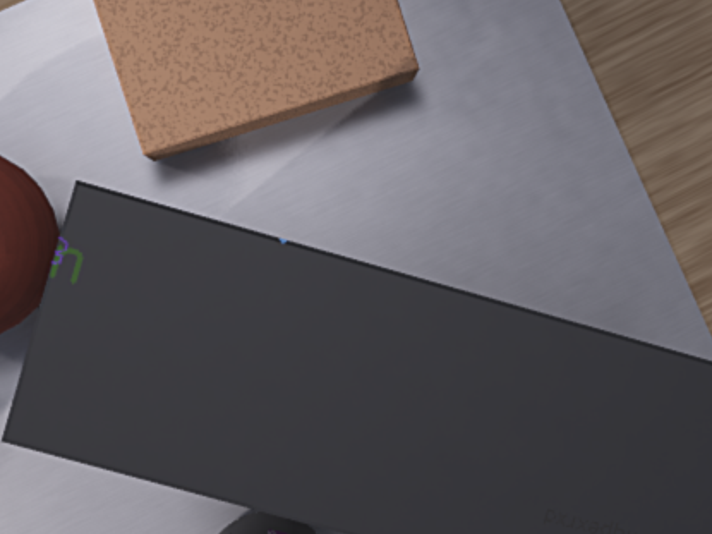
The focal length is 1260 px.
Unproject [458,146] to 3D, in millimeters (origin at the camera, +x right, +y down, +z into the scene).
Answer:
(44, -51, 531)

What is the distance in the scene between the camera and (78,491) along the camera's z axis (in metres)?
0.53

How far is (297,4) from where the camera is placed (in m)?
0.49

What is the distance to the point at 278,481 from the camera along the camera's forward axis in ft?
0.75

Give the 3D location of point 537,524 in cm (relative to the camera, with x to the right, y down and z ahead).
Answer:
(3.4, 4.8, 23.2)

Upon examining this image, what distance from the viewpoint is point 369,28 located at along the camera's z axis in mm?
494

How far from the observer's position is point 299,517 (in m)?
0.23

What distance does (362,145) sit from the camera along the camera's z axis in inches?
20.85

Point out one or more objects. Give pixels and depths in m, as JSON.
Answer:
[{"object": "box", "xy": [544, 450], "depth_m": 0.231}]

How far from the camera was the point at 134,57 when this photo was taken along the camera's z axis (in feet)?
1.61

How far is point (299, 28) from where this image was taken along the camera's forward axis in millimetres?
493

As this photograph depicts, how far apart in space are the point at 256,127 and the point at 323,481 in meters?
0.31
